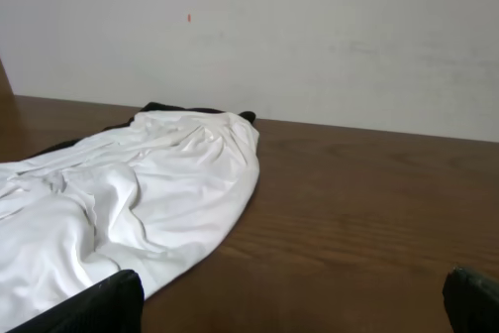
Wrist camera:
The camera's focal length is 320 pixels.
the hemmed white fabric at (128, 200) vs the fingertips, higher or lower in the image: higher
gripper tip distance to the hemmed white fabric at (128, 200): 11.6 inches
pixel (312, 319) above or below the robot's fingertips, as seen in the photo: below
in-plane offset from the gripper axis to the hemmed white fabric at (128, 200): left 6.8 inches, down 4.0 inches
